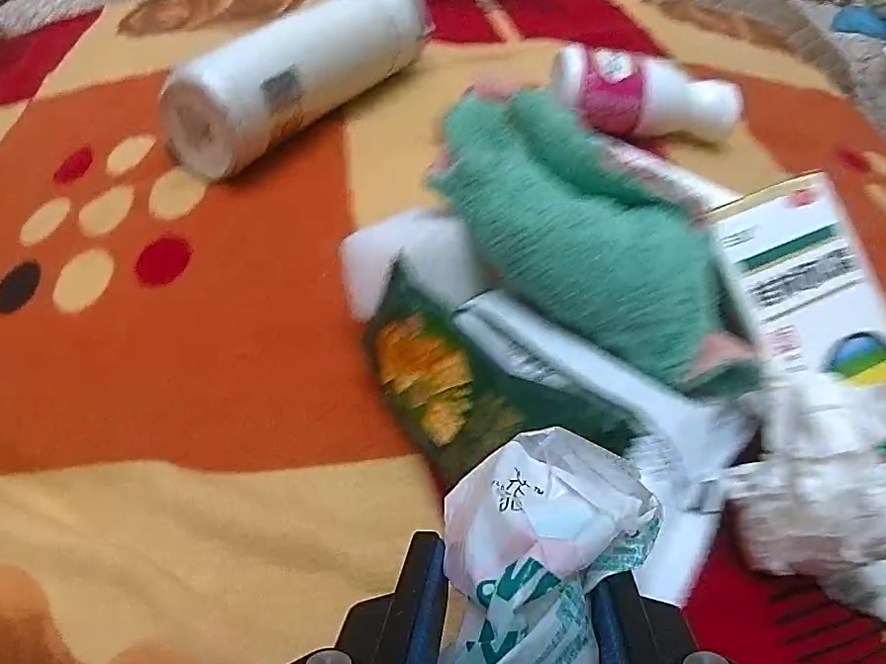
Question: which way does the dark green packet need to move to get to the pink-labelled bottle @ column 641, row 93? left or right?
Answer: right

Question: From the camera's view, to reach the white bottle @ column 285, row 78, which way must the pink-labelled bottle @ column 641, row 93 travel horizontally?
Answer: left

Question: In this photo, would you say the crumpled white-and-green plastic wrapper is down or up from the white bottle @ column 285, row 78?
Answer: down

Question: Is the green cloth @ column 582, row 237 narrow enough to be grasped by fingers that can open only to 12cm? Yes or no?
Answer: yes

